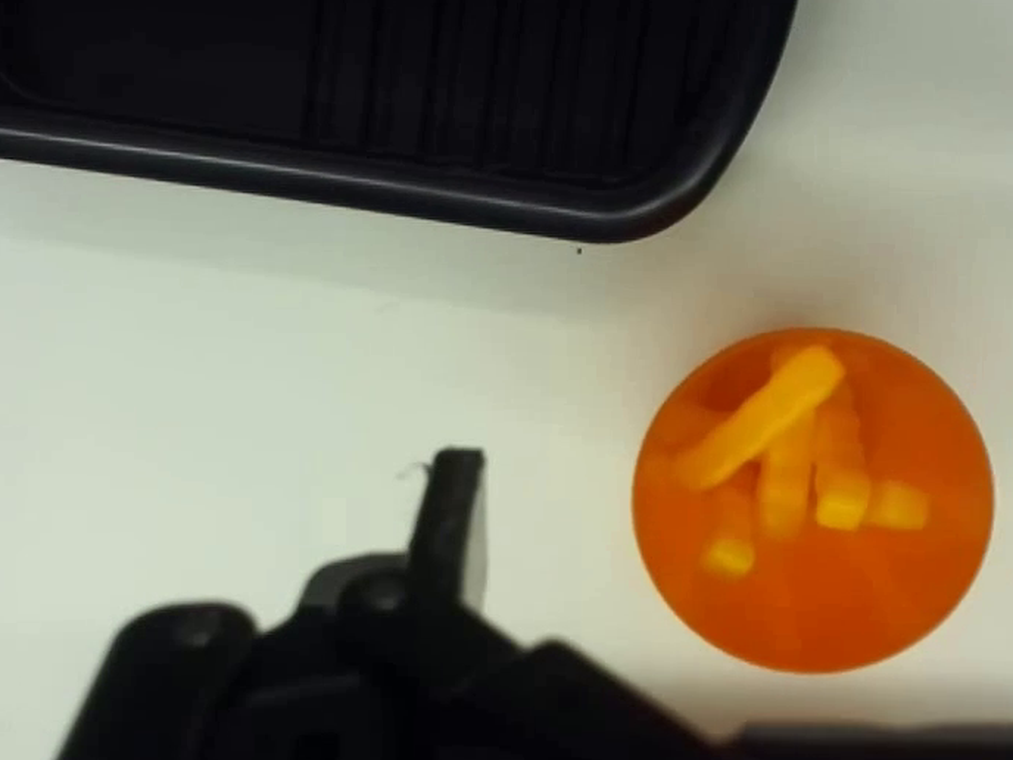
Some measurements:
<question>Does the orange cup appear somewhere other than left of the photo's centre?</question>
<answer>Yes.</answer>
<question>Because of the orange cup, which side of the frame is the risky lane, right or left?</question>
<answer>Right.</answer>
